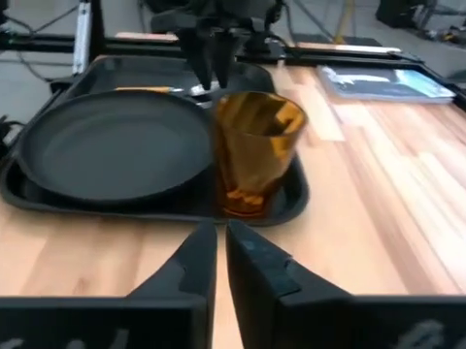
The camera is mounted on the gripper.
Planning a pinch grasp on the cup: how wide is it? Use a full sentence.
Edge to edge, the cup spans 3.0 inches.

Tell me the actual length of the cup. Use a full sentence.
Lengthwise, the cup comes in at around 5.2 inches.

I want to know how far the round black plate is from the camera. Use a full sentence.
Seen from the camera, the round black plate lies at a depth of 16.9 inches.

